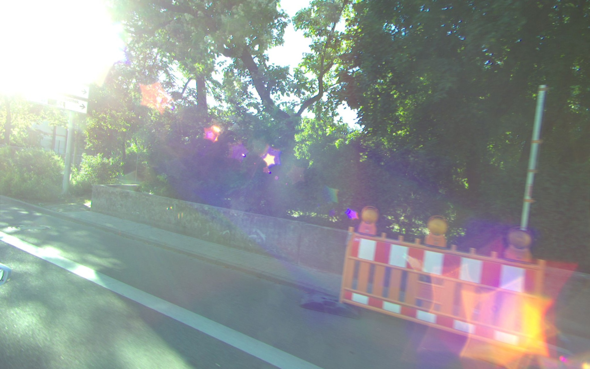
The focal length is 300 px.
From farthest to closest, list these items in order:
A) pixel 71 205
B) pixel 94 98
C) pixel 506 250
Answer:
1. pixel 94 98
2. pixel 71 205
3. pixel 506 250

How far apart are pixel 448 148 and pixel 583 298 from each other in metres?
3.84

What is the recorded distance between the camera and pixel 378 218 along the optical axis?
21.4 ft

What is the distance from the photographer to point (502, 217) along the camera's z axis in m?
5.62

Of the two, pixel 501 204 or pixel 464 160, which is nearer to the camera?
pixel 501 204

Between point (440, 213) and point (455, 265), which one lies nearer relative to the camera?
point (455, 265)

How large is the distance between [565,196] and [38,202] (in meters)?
14.1

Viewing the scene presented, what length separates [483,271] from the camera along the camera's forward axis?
3.42 metres

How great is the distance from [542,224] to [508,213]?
536mm

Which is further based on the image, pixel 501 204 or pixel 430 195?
pixel 430 195

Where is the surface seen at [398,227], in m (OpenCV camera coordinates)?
(2.25, 0.72, 6.67)

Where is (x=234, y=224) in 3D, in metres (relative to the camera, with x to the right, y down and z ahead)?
(-1.36, 0.66, 6.61)

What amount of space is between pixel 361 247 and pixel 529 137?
717 centimetres

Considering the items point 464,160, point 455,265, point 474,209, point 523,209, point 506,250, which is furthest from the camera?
point 464,160

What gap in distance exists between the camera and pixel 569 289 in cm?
397

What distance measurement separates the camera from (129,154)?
36631 mm

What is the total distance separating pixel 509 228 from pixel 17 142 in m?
57.1

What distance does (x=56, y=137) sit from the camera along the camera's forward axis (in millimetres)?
65299

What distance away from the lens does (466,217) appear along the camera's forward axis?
6.74 m

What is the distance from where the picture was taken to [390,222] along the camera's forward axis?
6.56 m

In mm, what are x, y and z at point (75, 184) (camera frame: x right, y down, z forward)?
(-9494, -350, 13040)

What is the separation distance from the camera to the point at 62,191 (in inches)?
414

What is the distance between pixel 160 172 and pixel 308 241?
5.48m
